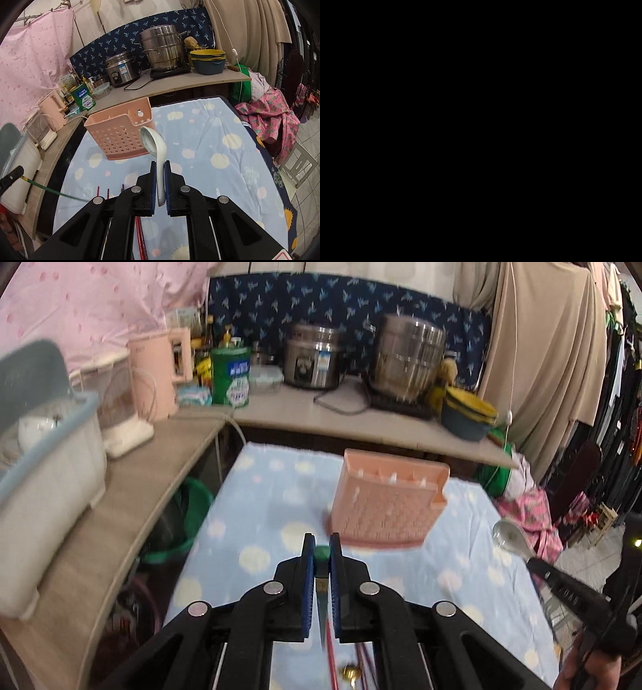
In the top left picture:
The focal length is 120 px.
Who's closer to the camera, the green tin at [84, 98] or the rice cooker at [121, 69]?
the green tin

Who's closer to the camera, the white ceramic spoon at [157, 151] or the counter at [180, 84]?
the white ceramic spoon

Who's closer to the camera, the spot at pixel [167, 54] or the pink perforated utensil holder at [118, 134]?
the pink perforated utensil holder at [118, 134]

